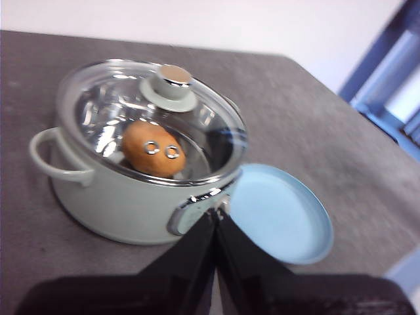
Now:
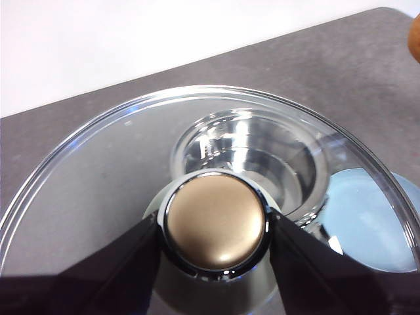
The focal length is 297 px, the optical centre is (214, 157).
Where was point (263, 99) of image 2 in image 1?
moved
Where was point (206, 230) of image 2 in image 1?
moved
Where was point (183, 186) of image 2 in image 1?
moved
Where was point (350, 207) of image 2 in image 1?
[251, 202]
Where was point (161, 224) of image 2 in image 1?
moved
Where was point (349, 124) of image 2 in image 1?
[254, 132]
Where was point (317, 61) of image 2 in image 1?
[230, 76]
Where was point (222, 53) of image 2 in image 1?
[138, 42]
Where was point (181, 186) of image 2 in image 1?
moved
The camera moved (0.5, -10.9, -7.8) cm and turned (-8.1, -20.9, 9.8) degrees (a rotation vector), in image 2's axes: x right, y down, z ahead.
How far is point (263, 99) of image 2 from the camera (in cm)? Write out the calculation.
Same point in image 1: it moved, so can't triangulate
Depth by eye ≈ 20.4 cm
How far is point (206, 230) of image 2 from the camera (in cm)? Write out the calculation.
Same point in image 1: it moved, so can't triangulate
Depth by eye ≈ 10.6 cm
